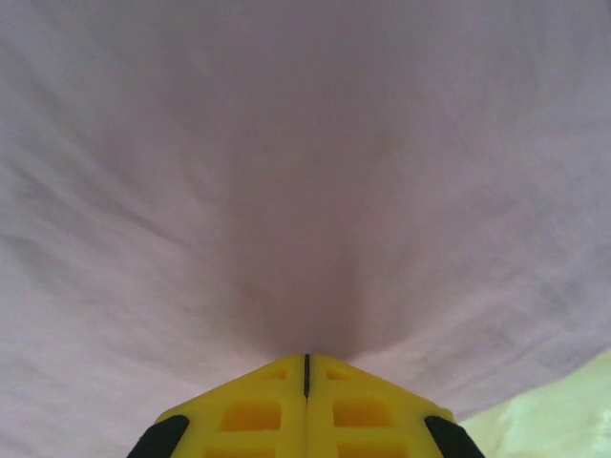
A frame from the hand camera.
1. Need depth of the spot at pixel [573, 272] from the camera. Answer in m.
0.088 metres
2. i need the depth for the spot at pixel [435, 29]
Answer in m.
0.067 metres
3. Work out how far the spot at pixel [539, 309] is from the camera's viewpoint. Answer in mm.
93 millimetres
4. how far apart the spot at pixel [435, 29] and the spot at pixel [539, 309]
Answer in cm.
7.1 centimetres
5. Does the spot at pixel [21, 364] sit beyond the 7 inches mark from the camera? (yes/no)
No
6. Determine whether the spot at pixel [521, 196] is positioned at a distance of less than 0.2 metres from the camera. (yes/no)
Yes
